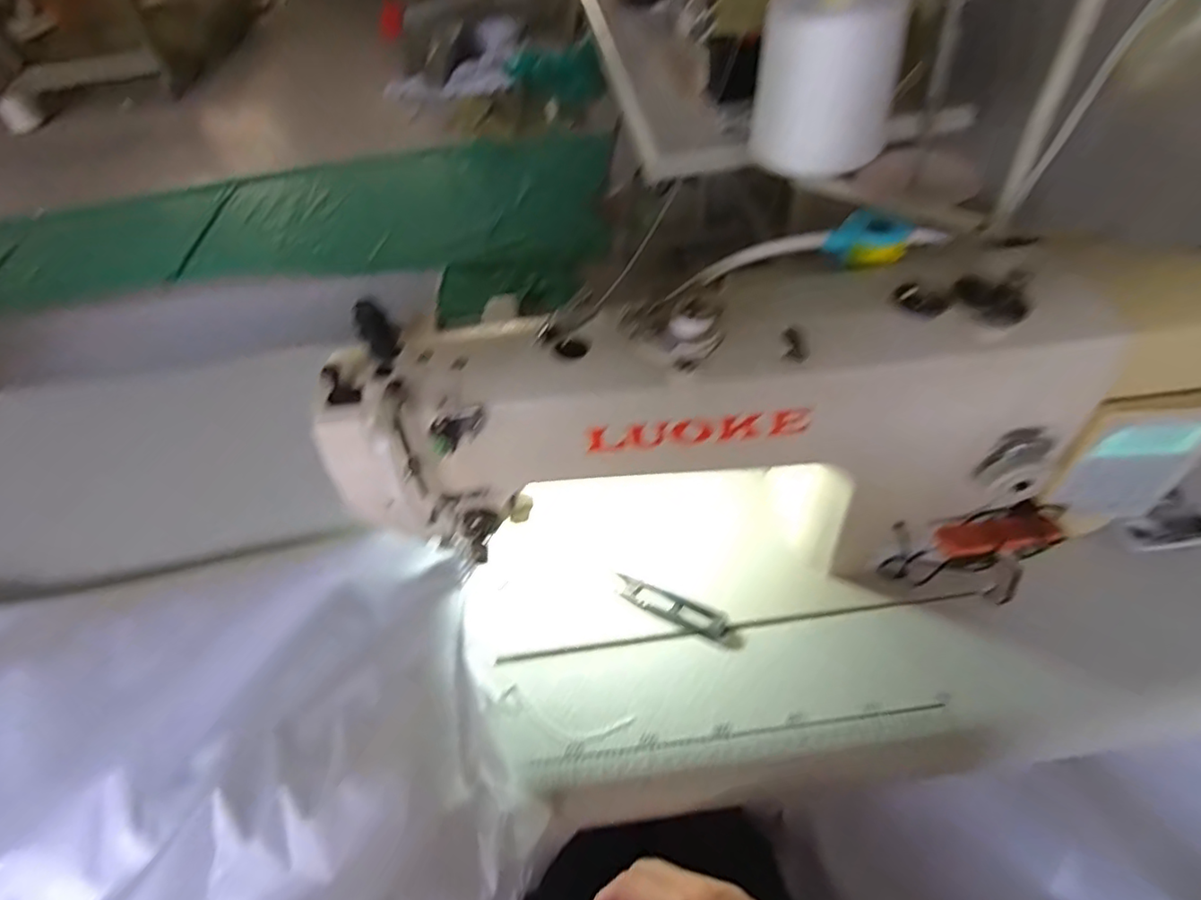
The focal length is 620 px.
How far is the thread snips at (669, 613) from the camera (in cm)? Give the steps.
Opposite edges: (617, 587), (735, 635)
True span ≈ 9.8 cm
Apparent span = √((735 - 617)² + (635 - 587)²) = 127 px
Depth = focal length · true span / apparent span = 620 · 9.8 / 127 = 47.8 cm
